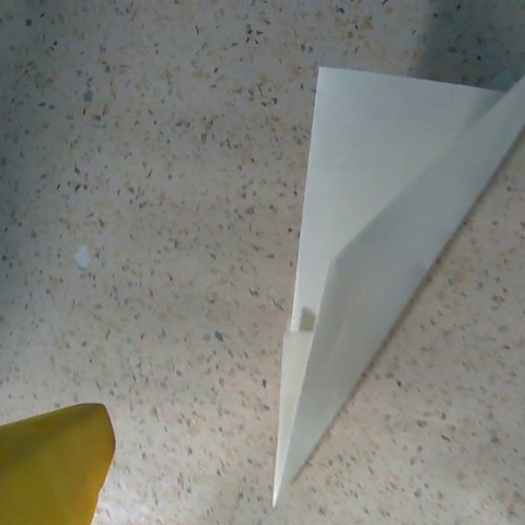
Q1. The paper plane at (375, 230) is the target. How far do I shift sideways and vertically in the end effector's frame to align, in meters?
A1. The in-plane displacement from the gripper axis to the paper plane at (375, 230) amounts to 0.018 m to the right and 0.021 m up.

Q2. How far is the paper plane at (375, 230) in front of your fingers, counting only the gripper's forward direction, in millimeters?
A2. Roughly 63 mm.

